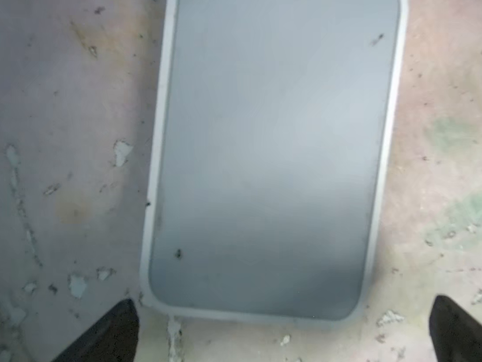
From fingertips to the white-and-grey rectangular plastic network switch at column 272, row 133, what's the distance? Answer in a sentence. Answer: Measured at the fingertips, my distance to the white-and-grey rectangular plastic network switch at column 272, row 133 is 5.3 centimetres.
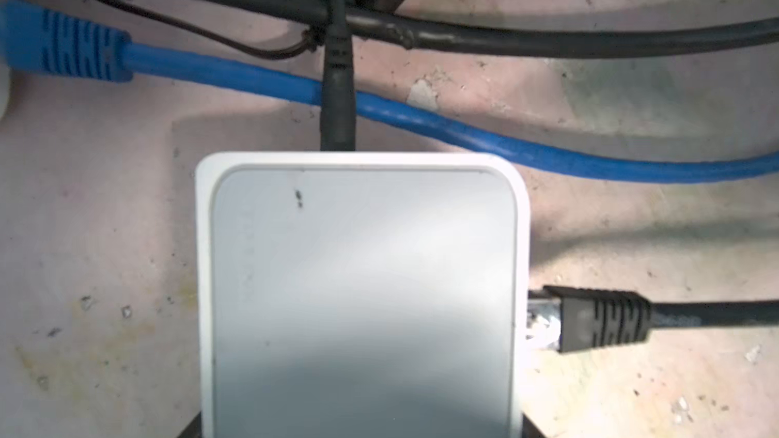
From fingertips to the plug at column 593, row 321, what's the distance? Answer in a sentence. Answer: Measured at the fingertips, my distance to the plug at column 593, row 321 is 6.4 centimetres.
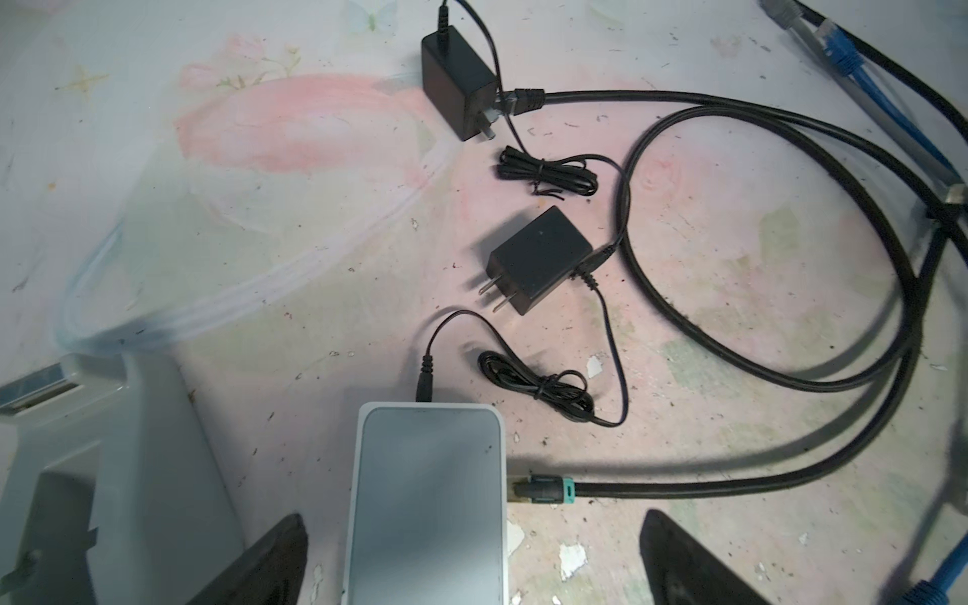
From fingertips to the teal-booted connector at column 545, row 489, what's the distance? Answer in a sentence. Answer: Measured at the fingertips, my distance to the teal-booted connector at column 545, row 489 is 7.7 centimetres.
